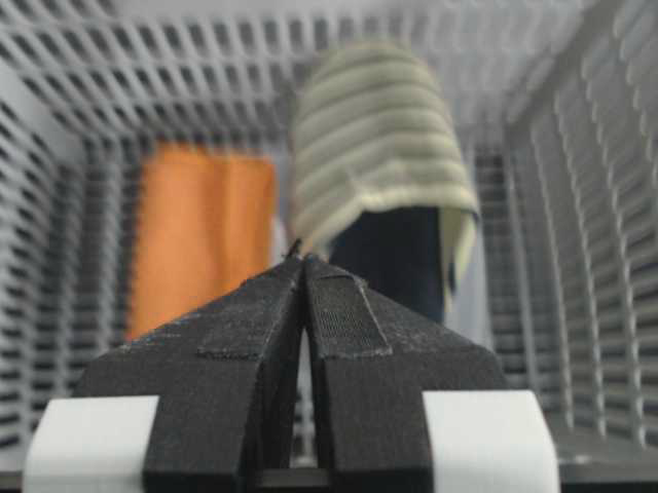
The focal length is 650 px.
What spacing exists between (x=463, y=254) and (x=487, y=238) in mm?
154

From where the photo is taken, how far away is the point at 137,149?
542 millimetres

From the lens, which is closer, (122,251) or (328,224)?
(328,224)

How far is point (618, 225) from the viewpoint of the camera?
15.49 inches

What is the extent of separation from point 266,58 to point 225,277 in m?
0.155

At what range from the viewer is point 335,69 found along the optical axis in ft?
1.371

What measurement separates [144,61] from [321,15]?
130 millimetres

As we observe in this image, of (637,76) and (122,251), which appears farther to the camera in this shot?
(122,251)

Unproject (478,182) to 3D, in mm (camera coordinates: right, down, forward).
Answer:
(133, -50, 541)

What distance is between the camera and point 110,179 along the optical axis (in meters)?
0.537

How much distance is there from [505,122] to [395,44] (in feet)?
0.500

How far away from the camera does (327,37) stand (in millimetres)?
429

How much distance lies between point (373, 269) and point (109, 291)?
0.224 m

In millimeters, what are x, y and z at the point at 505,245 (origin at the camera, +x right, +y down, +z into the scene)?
(152, 3, 527)

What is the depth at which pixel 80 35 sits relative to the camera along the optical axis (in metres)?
0.422

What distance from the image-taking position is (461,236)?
1.255 feet

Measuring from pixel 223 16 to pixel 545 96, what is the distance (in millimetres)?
239

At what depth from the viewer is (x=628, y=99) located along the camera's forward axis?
38.3cm

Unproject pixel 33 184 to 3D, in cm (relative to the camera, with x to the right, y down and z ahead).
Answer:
(-21.8, -4.5, 50.0)

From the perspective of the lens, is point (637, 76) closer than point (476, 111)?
Yes

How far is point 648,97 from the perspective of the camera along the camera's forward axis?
36.6 cm
